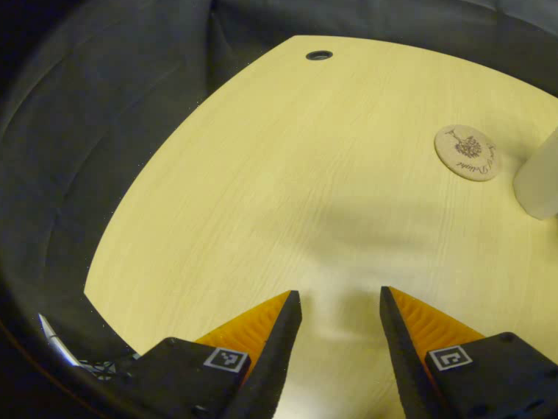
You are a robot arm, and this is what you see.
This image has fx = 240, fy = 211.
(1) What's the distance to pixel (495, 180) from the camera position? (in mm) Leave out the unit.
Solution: 193
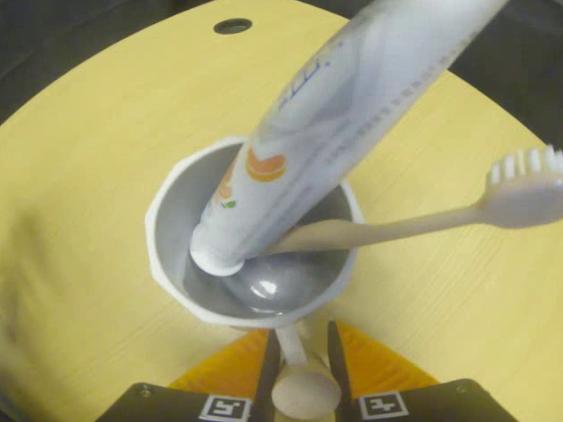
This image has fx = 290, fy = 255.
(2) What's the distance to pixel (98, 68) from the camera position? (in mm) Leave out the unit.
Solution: 302
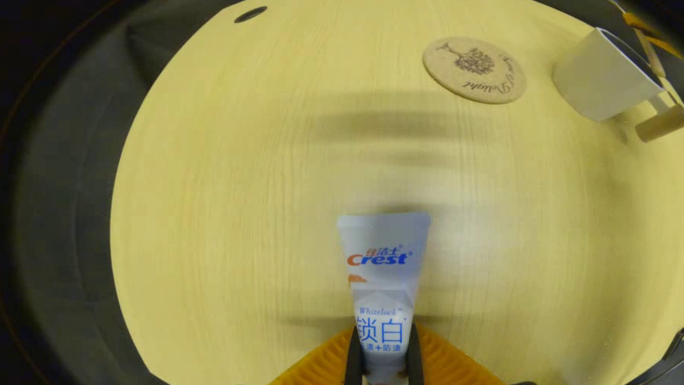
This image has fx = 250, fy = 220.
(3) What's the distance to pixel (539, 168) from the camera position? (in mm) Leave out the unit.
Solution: 134
